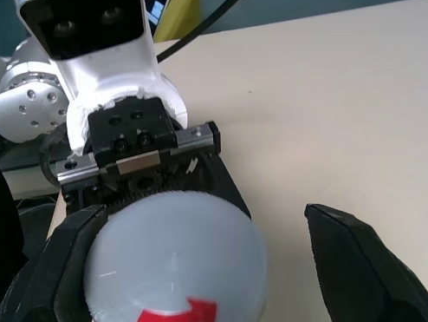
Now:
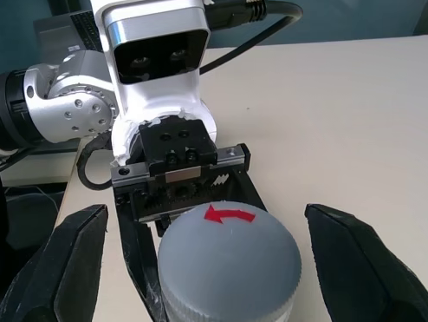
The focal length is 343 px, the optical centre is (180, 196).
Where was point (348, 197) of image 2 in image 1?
[363, 177]
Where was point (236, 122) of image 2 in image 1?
[234, 108]
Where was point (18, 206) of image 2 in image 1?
[33, 217]
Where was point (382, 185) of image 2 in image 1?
[401, 160]
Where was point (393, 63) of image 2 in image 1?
[404, 28]
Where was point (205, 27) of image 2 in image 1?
out of view
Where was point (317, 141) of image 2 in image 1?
[324, 120]
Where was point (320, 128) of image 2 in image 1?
[326, 105]
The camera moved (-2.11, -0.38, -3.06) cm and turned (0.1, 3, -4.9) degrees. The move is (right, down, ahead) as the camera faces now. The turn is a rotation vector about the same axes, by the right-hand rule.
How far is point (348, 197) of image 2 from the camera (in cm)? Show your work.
In image 1: (363, 177)
Lens distortion: small
With the camera's turn undone = (363, 177) rotated by (-0.1, -3, 4.9) degrees = (341, 193)
Disparity in x = 341 - 348 = -7 px, too small to triangulate
Depth by eye ~ 34.7 cm
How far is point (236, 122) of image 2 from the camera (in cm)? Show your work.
In image 1: (234, 108)
Lens distortion: small
With the camera's turn undone = (234, 108) rotated by (-0.1, -3, 4.9) degrees = (223, 113)
Disparity in x = 223 - 236 = -13 px
Pixels from centre = 223 - 180 = 43 px
Depth = (focal length * move right - pixels from centre * move ahead) / disparity = (343 * (-2.11) - 43 * (-3.06)) / (-13) = (-723.73 - (-131.58)) / (-13) = -592.15 / (-13) = 45.5 cm
